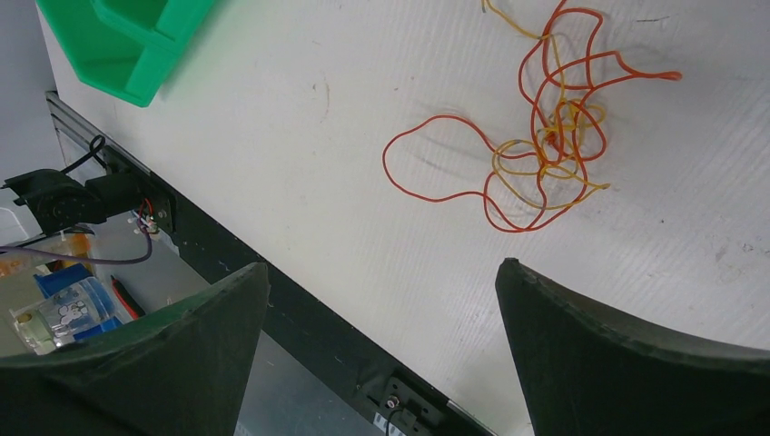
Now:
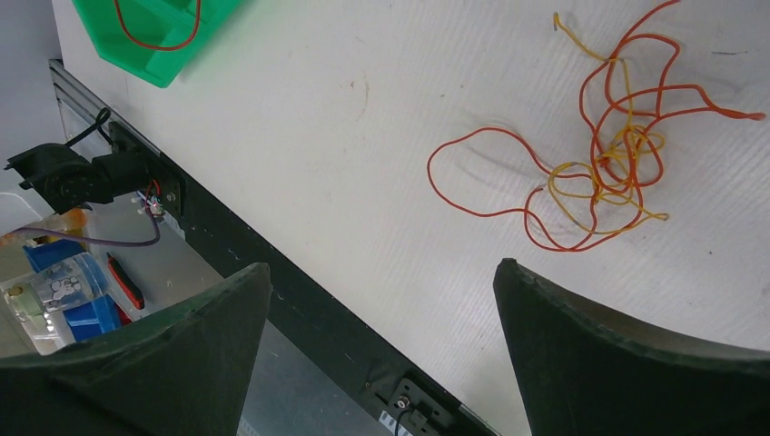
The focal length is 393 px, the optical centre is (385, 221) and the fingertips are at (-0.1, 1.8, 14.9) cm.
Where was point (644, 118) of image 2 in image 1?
[582, 91]
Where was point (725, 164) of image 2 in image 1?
[665, 130]
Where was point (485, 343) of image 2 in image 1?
[463, 335]
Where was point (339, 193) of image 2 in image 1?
[312, 194]
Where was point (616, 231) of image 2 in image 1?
[566, 205]
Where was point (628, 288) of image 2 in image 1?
[590, 264]
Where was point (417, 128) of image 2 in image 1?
[376, 123]
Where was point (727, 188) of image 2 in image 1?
[669, 154]
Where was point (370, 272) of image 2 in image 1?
[348, 272]
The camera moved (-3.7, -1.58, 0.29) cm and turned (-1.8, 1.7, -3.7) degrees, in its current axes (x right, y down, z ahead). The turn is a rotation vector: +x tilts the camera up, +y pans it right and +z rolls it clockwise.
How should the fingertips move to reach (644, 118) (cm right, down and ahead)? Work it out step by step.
Same point in image 1: (582, 91)
Lens distortion: small
Without the rotation = (582, 91) rotated by (1.8, -1.7, 3.7) degrees = (578, 92)
Parallax in x = 578 - 644 = -66 px
Pixels from centre = 578 - 385 = 193 px
Depth = (focal length * move right - pixels from centre * move ahead) / parallax = (393 * (-3.7) - 193 * 0.29) / (-66) = (-1454.1 - 55.97) / (-66) = -1510.07 / (-66) = 22.9 cm
Right of the camera ~ 15.3 cm
Down from the camera ~ -6.1 cm
Offset = (right, down, depth) - fingertips = (15.3, -6.1, 22.9) - (-0.1, 1.8, 14.9) = (15.4, -7.9, 8.0) cm
Is that point where the fingertips would close? no
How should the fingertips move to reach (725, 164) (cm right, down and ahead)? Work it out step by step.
Same point in image 1: (665, 130)
Lens distortion: small
Without the rotation = (665, 130) rotated by (1.8, -1.7, 3.7) degrees = (655, 137)
Parallax in x = 655 - 725 = -70 px
Pixels from centre = 655 - 385 = 270 px
Depth = (focal length * move right - pixels from centre * move ahead) / parallax = (393 * (-3.7) - 270 * 0.29) / (-70) = (-1454.1 - 78.3) / (-70) = -1532.4 / (-70) = 21.9 cm
Right of the camera ~ 19.2 cm
Down from the camera ~ -3.2 cm
Offset = (right, down, depth) - fingertips = (19.2, -3.2, 21.9) - (-0.1, 1.8, 14.9) = (19.3, -5.0, 7.0) cm
Is that point where the fingertips would close? no
